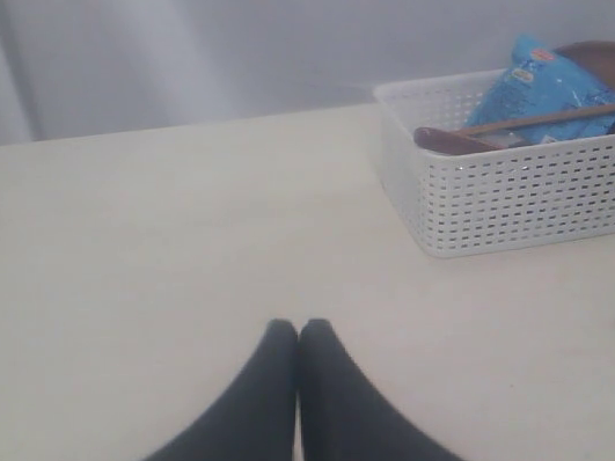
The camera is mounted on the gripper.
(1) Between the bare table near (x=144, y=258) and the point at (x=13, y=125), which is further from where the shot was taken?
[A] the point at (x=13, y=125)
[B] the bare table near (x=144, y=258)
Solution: A
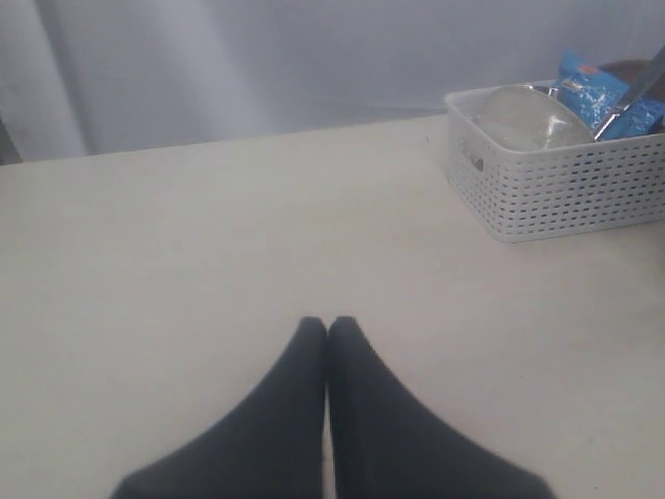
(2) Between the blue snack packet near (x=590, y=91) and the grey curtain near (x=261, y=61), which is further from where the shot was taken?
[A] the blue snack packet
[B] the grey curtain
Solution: B
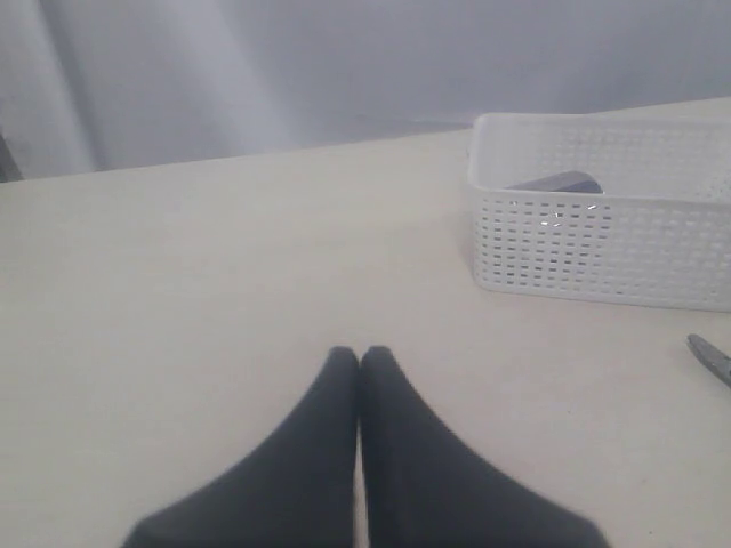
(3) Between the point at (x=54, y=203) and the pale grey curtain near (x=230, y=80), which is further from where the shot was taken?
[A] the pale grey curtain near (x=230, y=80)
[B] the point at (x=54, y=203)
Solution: A
